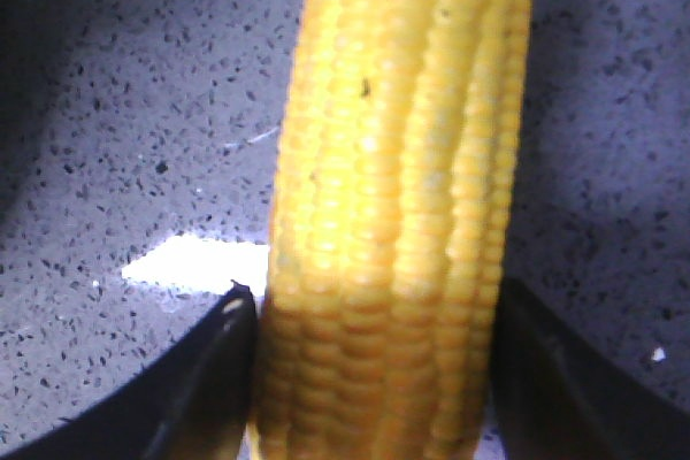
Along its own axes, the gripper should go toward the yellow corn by 0.003 m to the right and 0.041 m up.
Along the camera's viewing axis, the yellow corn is 0.094 m out.
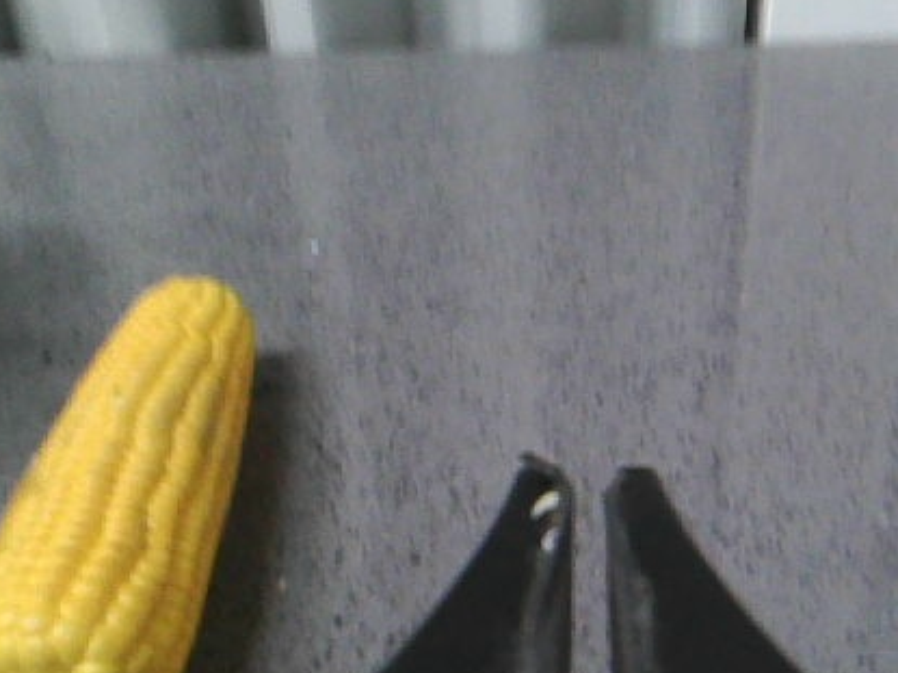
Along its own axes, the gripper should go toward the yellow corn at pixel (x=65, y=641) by 0.105 m to the left and 0.076 m down.
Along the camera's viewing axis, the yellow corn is 0.211 m out.
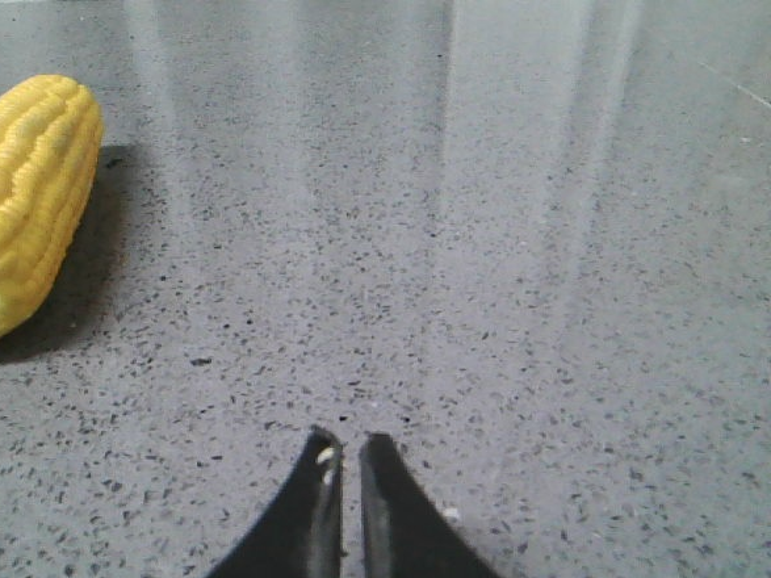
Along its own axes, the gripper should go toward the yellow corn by 0.106 m to the left and 0.036 m up.
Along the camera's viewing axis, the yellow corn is 0.203 m out.
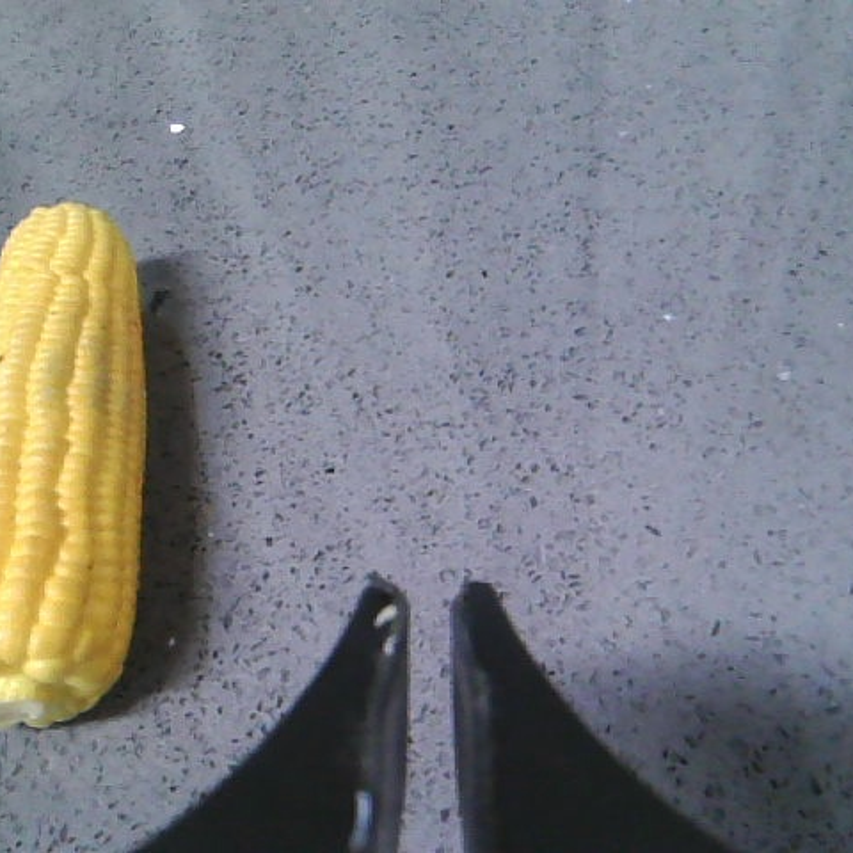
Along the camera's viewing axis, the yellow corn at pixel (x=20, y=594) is 0.184 m out.
